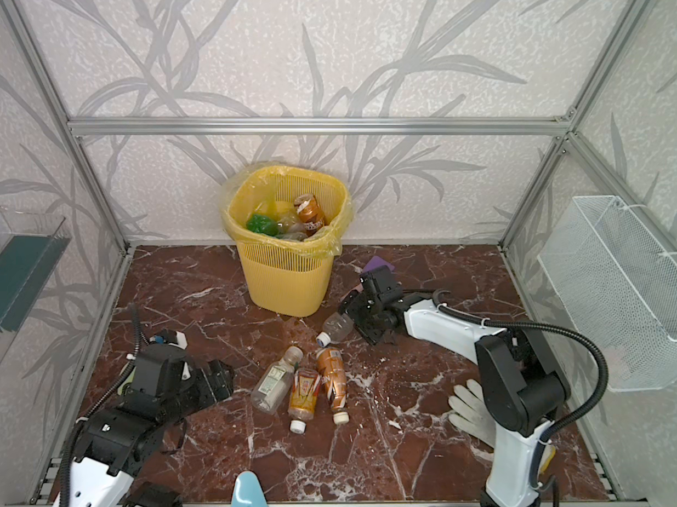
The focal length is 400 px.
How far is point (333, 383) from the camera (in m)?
0.89
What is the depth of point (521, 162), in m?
1.08
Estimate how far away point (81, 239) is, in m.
1.07
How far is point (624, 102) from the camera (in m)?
0.84
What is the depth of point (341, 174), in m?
1.11
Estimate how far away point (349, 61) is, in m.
0.88
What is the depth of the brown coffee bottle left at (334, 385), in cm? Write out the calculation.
Edges: (328, 346), (340, 424)
Real size ≈ 16.9 cm
Size in the image = sqrt((340 - 328)^2 + (424 - 346)^2) = 79 px
Distance from the camera = focal length * real size / size in the image = 400 * 16.9 / 79 = 85.6 cm
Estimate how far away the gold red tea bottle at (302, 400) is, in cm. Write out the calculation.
Edges: (297, 435), (308, 366)
Real size ≈ 14.5 cm
Size in the image = sqrt((308 - 297)^2 + (435 - 366)^2) = 70 px
Distance from the camera = focal length * real size / size in the image = 400 * 14.5 / 70 = 82.9 cm
